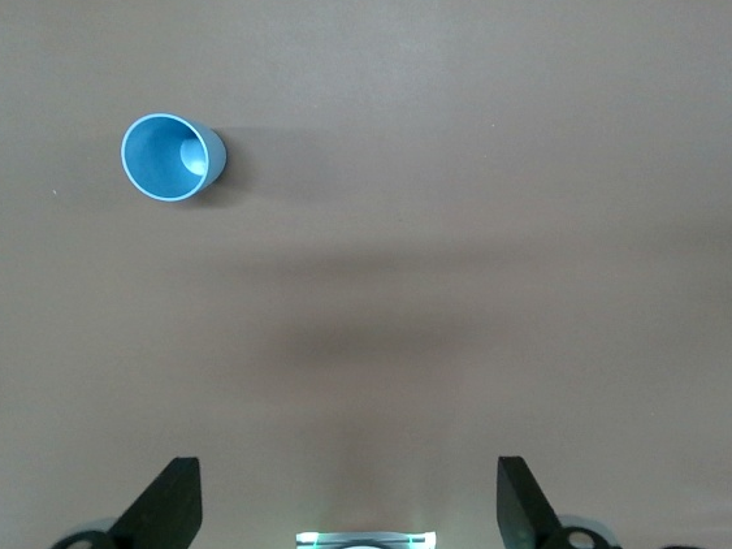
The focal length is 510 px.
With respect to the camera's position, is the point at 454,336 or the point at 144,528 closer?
the point at 144,528

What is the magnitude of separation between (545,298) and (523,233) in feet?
0.29

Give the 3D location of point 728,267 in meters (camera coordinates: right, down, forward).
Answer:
(0.441, -0.009, 0.593)

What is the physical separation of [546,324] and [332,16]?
430mm

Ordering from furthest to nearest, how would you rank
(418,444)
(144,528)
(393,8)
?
(418,444)
(393,8)
(144,528)

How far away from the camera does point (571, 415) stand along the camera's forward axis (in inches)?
25.65

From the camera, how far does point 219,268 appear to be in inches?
23.74

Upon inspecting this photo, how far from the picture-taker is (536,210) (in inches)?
22.73

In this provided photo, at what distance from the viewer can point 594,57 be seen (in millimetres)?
531

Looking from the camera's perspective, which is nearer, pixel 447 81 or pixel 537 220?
pixel 447 81

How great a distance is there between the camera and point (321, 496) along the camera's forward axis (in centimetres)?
69.2

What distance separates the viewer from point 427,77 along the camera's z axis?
54.0 cm

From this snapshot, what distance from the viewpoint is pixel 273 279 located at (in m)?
0.60

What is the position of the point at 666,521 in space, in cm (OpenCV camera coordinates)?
(43.0, 35.3, 69.8)

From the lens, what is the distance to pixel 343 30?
528 mm

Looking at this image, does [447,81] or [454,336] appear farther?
[454,336]

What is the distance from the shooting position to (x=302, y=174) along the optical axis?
0.57 m

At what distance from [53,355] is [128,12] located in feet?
1.36

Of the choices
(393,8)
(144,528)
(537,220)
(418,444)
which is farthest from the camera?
(418,444)

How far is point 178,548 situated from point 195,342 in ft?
1.70

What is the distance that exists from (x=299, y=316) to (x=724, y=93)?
543 millimetres

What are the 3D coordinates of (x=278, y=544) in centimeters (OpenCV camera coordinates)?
(-12.4, 38.5, 71.7)

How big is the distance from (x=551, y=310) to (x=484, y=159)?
204 mm
